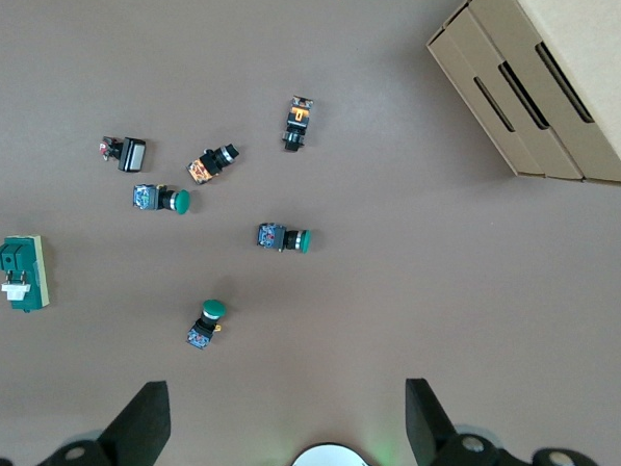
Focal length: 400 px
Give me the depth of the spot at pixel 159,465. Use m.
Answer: ~0.741 meters
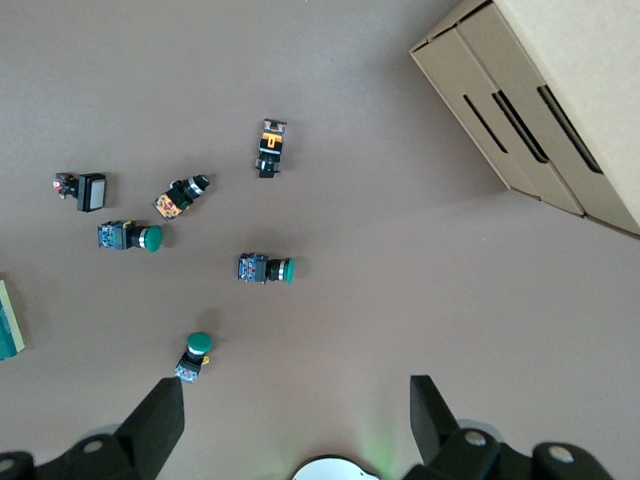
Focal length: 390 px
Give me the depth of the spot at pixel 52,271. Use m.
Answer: ~0.581 meters
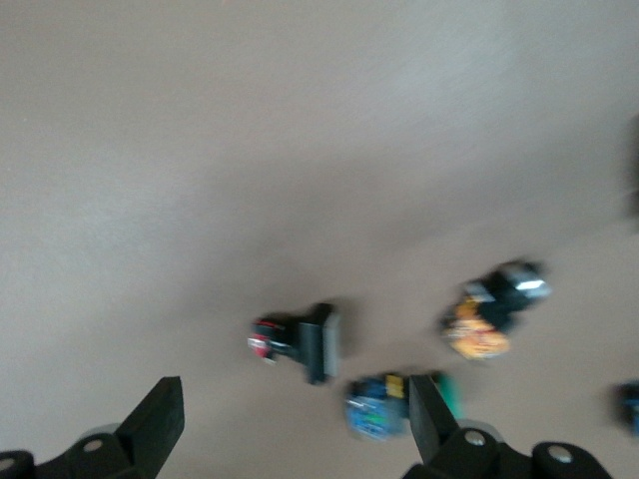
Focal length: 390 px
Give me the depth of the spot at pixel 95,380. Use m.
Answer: ~0.322 meters
